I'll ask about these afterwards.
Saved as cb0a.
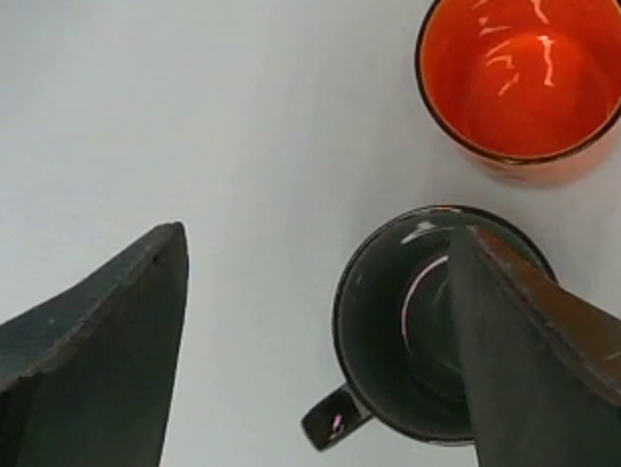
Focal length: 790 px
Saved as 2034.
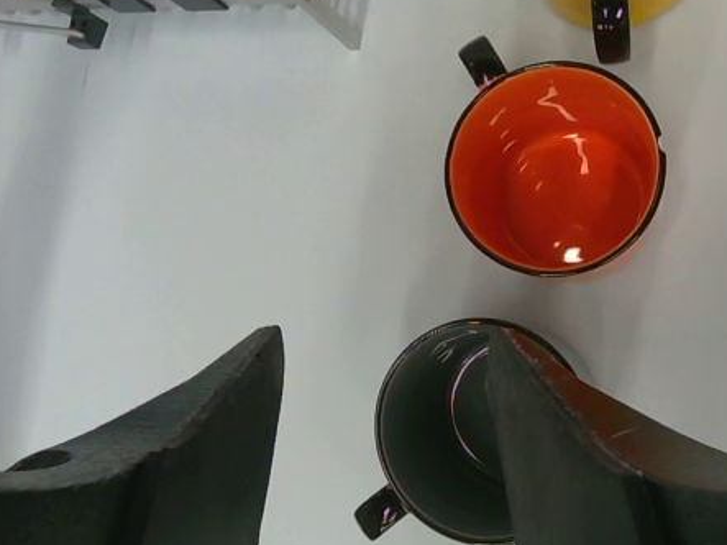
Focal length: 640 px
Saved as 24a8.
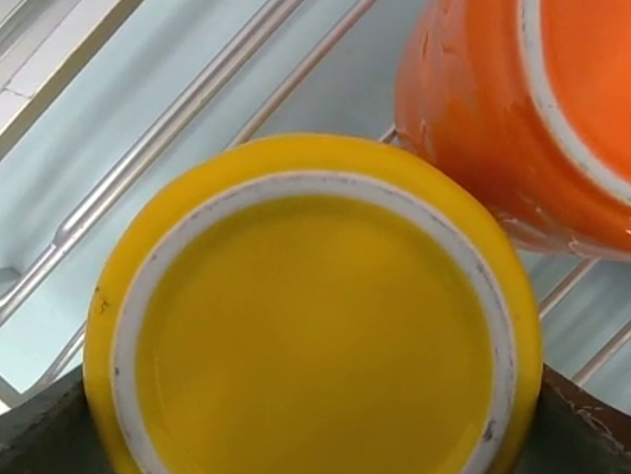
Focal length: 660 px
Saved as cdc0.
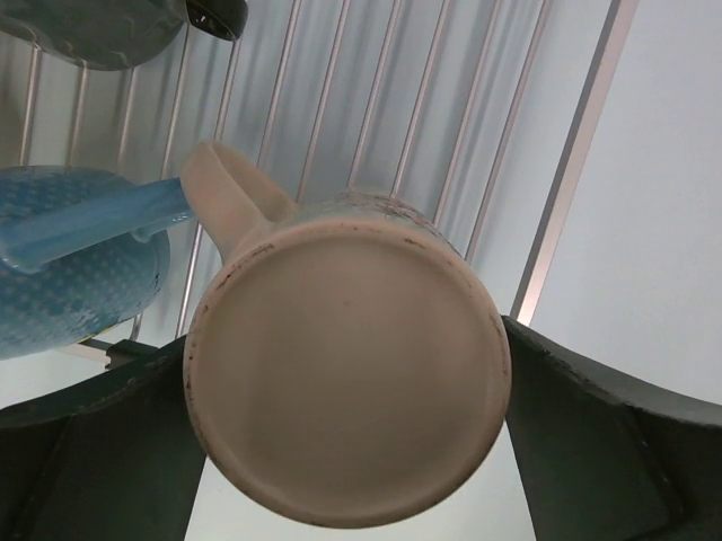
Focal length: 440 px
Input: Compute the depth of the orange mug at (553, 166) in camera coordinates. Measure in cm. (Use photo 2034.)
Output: 31.9
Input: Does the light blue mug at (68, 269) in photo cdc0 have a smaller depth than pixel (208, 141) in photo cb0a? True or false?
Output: True
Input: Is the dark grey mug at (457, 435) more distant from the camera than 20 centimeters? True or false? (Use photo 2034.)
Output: True
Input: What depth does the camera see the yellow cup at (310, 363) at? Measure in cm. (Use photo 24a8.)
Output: 11.6
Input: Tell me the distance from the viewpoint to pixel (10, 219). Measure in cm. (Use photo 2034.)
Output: 50.8
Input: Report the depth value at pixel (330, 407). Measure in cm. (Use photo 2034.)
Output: 37.6
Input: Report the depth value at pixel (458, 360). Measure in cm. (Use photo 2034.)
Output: 31.3
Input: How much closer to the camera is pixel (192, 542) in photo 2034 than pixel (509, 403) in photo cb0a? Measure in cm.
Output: 2.4
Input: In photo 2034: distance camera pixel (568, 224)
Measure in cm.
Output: 31.7
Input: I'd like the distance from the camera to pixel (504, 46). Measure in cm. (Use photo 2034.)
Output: 35.2
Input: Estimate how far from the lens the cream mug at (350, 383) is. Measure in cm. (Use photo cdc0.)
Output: 10.5
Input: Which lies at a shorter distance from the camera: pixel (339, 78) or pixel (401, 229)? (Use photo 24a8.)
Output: pixel (401, 229)
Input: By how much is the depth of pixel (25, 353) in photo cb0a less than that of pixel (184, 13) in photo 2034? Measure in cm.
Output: 36.6
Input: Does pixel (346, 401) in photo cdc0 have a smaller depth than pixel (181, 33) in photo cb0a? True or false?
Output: True
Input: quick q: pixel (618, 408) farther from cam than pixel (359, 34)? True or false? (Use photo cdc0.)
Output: False
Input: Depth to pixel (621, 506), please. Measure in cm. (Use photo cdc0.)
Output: 7.0
